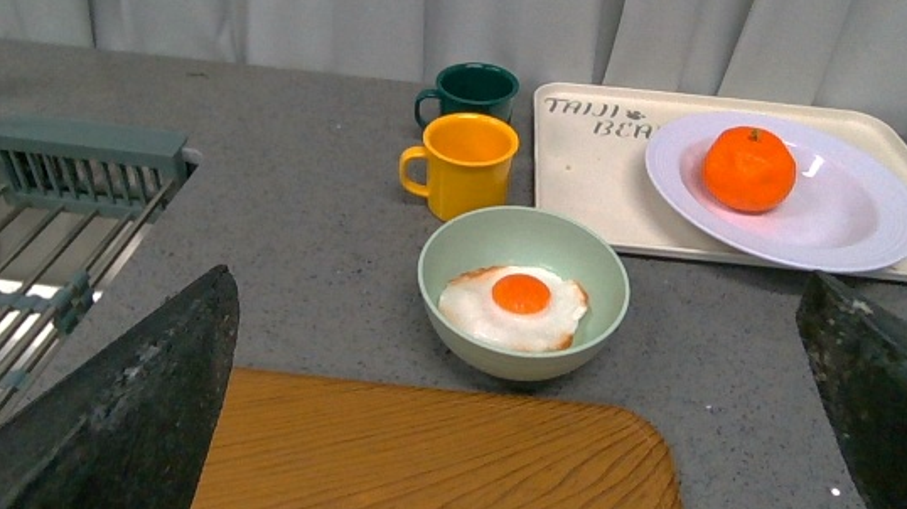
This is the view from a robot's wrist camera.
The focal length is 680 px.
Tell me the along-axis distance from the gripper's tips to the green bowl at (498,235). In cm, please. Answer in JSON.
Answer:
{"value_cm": 31.6}
